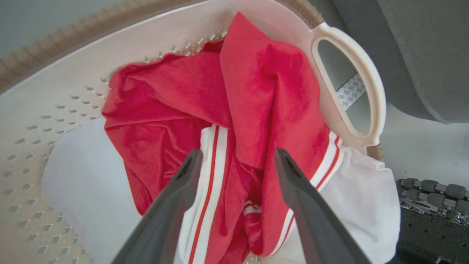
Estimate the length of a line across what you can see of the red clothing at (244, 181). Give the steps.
Physical span ≈ 18.4 cm
Edge pixels: (186, 57), (277, 250)
Span in pixels = sqrt((277 - 186)^2 + (250 - 57)^2) = 213 px
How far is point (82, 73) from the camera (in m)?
0.123
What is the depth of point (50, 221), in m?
0.157
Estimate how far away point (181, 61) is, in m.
0.157
